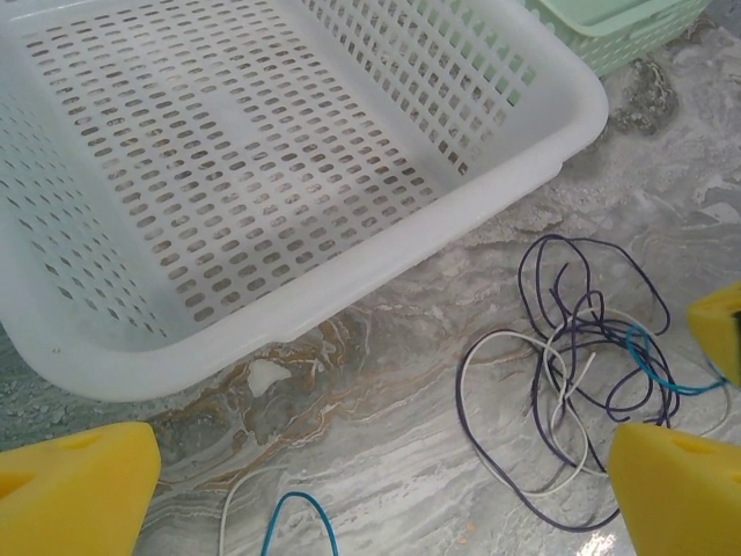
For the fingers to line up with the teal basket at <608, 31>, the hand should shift 14.5 centimeters right.
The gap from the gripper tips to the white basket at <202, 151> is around 24.8 centimeters.
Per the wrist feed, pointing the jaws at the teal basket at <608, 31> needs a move up.
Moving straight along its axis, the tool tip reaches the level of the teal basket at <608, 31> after 26.1 centimeters.
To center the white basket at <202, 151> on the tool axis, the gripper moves 11.3 centimeters left and 2.2 centimeters up.
